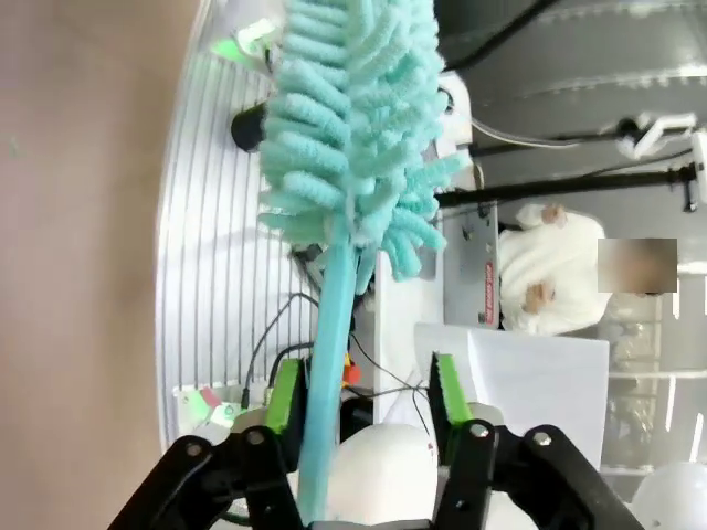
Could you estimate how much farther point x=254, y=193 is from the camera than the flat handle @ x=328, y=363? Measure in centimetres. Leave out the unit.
59.2
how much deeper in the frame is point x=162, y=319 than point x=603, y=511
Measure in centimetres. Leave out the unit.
49.8
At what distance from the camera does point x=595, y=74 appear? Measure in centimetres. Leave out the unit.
206.9
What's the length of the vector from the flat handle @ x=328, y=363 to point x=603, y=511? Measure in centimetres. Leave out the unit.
9.0
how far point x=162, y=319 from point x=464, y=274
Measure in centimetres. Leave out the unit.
71.8
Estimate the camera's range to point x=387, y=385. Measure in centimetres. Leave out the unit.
82.8
